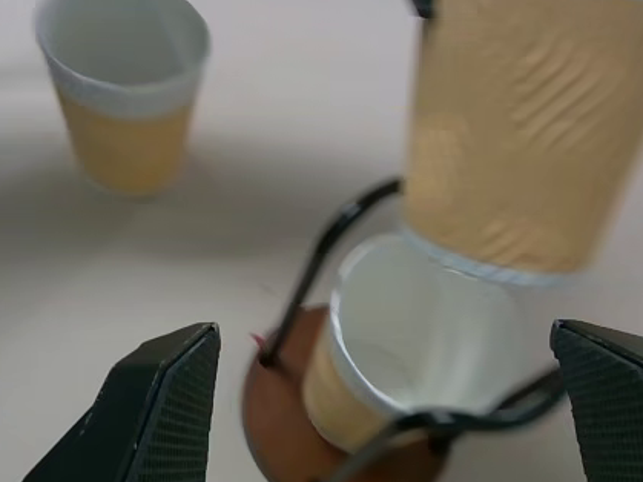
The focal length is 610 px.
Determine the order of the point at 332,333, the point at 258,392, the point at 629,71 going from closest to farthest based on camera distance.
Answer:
1. the point at 629,71
2. the point at 332,333
3. the point at 258,392

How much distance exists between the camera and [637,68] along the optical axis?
13.2 centimetres

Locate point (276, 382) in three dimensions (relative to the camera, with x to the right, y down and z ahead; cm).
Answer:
(-2.1, 6.7, 28.2)

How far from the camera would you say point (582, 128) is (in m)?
0.137

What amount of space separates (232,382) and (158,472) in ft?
0.725

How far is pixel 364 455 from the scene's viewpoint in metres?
0.218

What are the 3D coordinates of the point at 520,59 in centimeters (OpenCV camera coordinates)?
(4.3, -4.0, 13.4)

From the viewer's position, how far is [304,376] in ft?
0.940

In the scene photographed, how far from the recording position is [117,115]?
0.868 ft

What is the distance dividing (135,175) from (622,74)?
0.235 metres

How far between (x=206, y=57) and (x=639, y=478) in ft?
0.811

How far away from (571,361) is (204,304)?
0.228m

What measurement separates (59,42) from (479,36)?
213mm

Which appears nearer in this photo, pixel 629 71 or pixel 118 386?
pixel 118 386

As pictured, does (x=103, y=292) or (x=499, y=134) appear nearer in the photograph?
(x=499, y=134)

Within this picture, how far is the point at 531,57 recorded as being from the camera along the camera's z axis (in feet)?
0.436

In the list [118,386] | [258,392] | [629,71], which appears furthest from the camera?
[258,392]

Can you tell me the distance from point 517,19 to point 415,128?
41 mm

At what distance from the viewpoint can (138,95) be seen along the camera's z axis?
25.7 cm

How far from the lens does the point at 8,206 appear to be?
30.6 centimetres

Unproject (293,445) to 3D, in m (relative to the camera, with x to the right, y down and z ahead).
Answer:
(-0.013, 0.093, 0.269)

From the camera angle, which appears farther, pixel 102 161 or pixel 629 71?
pixel 102 161

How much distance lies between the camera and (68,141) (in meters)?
0.333
